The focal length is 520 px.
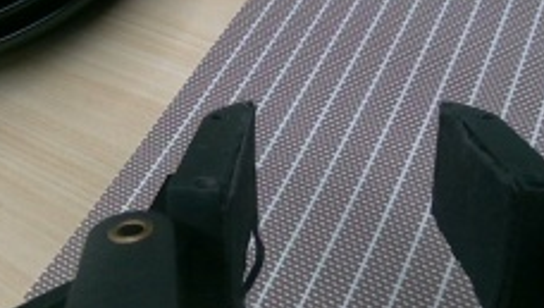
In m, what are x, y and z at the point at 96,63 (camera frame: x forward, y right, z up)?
(0.243, -0.081, 0.042)

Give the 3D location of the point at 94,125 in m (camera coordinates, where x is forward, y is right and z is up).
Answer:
(0.224, -0.075, 0.013)

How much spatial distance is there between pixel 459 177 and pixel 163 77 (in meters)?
0.169

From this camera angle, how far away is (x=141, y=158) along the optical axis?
0.690 feet

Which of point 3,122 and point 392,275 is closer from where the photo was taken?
point 392,275

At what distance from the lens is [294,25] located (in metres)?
0.232

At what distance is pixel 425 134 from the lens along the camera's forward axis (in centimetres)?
19.2

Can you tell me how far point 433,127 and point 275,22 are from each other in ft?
0.290

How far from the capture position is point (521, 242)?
0.071 metres

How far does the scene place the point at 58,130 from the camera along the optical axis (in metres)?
0.226

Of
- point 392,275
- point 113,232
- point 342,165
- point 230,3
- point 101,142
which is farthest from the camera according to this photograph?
point 230,3

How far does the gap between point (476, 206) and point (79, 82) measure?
0.661 ft

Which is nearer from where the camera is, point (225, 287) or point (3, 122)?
point (225, 287)

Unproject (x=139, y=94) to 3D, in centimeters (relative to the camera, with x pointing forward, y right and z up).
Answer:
(22.8, -5.7, 2.6)

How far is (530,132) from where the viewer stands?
0.185m

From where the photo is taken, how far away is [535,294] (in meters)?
0.074

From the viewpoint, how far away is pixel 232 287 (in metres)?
0.079

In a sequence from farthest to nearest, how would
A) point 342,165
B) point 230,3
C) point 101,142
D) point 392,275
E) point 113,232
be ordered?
1. point 230,3
2. point 101,142
3. point 342,165
4. point 392,275
5. point 113,232

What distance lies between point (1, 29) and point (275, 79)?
0.117m

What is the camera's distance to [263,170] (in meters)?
0.197

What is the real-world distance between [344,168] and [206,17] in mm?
105
